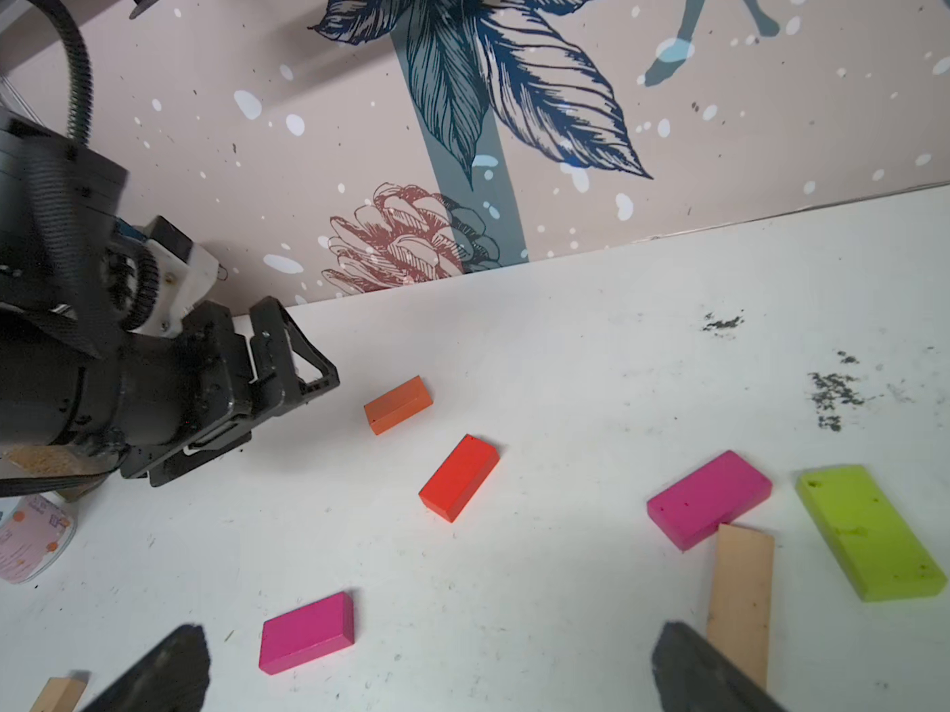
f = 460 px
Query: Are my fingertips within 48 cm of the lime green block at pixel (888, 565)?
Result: yes
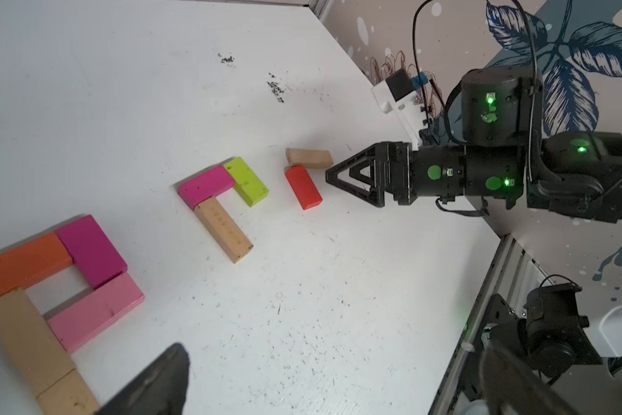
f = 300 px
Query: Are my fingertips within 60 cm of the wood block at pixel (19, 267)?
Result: yes
